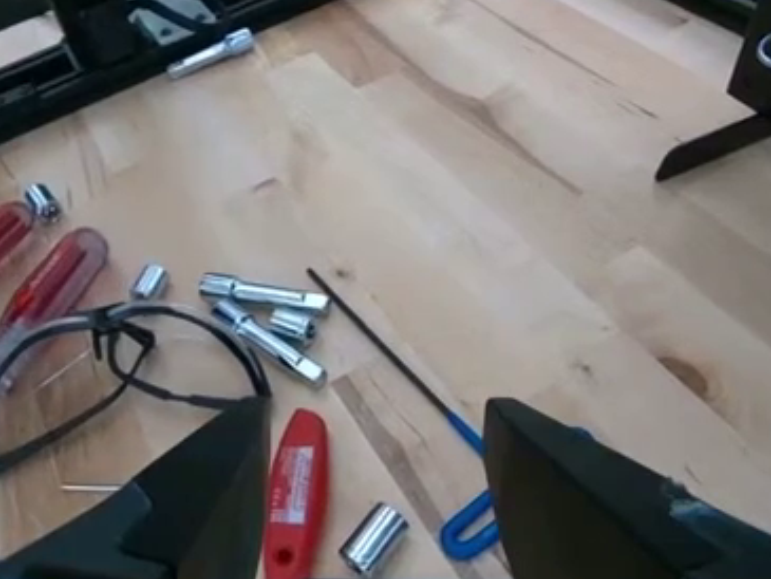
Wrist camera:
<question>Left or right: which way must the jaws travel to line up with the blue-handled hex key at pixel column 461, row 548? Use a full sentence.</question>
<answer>Relative to my fingers, the blue-handled hex key at pixel column 461, row 548 is on my right.</answer>
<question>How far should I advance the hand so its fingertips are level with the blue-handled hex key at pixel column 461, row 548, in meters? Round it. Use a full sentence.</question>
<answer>The blue-handled hex key at pixel column 461, row 548 lies ahead of the gripper tips, along the gripper axis, by 0.12 m.</answer>
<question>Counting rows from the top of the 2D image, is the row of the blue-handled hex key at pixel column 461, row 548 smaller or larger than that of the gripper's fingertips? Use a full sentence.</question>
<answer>The row number is larger for the blue-handled hex key at pixel column 461, row 548.</answer>
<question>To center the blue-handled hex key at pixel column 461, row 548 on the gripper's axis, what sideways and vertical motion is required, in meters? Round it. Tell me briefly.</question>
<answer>Shift 0.05 m to the right and 0.13 m down.</answer>
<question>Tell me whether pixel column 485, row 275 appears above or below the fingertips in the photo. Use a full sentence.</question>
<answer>Pixel column 485, row 275 appears above the fingertips in the photo.</answer>
